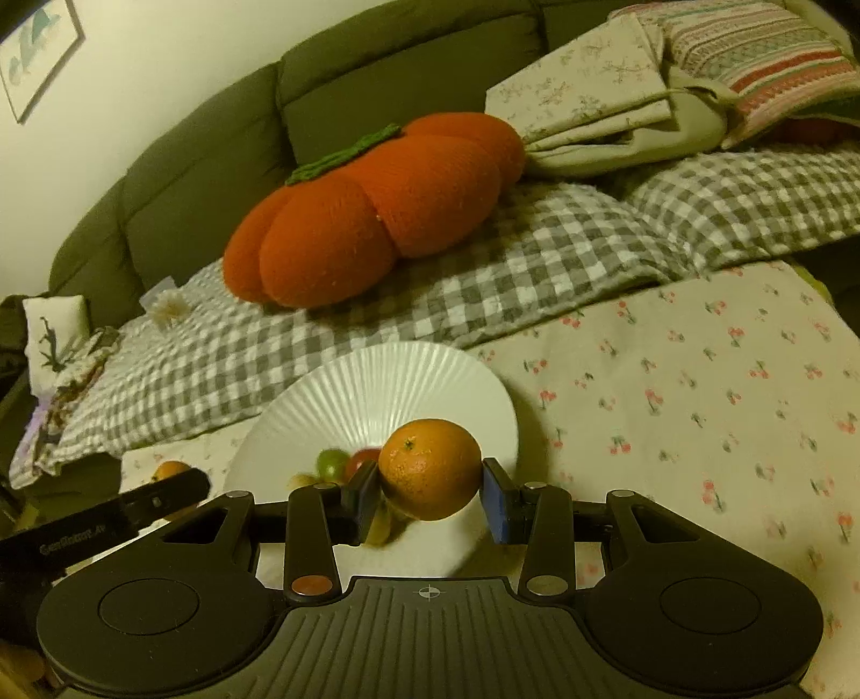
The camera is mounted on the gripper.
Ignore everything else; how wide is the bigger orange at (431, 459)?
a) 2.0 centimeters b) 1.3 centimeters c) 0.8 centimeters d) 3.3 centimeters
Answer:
d)
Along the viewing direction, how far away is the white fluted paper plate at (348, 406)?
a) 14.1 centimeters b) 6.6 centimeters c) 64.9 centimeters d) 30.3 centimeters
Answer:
d)
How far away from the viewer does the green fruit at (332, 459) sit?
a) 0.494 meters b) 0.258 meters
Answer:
b)
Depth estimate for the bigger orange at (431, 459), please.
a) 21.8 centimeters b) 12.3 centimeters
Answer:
b)
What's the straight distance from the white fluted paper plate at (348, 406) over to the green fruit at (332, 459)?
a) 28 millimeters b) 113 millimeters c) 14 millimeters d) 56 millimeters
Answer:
d)
